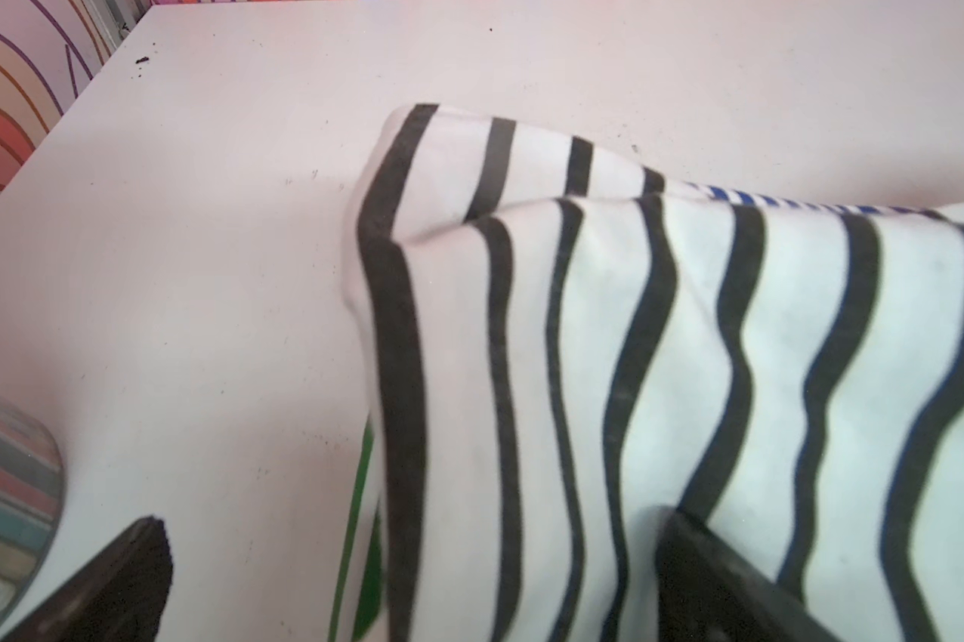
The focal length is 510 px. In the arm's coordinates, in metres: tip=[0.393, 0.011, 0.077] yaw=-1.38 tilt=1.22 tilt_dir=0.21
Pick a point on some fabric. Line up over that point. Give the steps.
Fabric: pixel (843, 378)
Spot straight below the gripper: (421, 620)
Gap right in the picture ≈ 0.076 m
Gap up in the picture ≈ 0.019 m
Picture right, in the arm's axes = (cos(yaw), sin(yaw)) = (cos(-1.38), sin(-1.38)) = (0.190, -0.982)
Picture up, in the arm's axes = (-sin(yaw), cos(yaw)) = (0.982, 0.190)
Move = gap right × picture right + gap up × picture up = 0.076 × (0.190, -0.982) + 0.019 × (0.982, 0.190) = (0.033, -0.071) m
Goal = tip + move = (0.393, 0.011) + (0.033, -0.071) = (0.426, -0.060) m
Distance to move = √(0.033² + (-0.071)²) = 0.078 m
Lined up before the move (within 0.02 m)? 0.078 ≥ 0.02, so no
